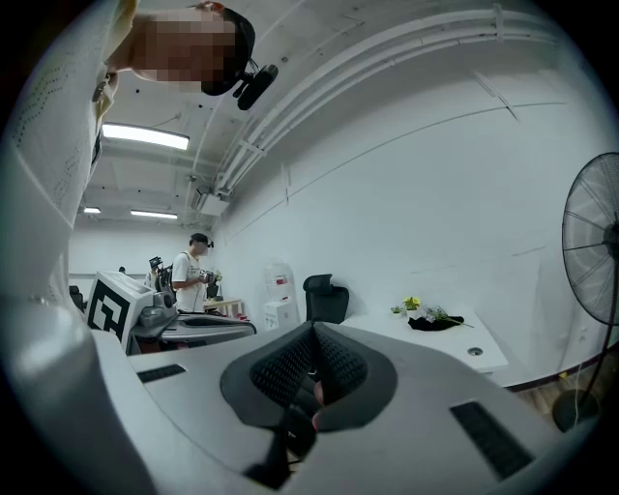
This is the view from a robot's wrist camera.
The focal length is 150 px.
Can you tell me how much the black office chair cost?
I can't tell what the chair cost just by looking at it.
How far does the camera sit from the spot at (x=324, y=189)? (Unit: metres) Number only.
1.70
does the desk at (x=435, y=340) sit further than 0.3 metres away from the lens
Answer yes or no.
Yes
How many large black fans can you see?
Just one
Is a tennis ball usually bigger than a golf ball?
Yes, a tennis ball is bigger than a golf ball.
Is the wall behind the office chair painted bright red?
No, that wall is white.
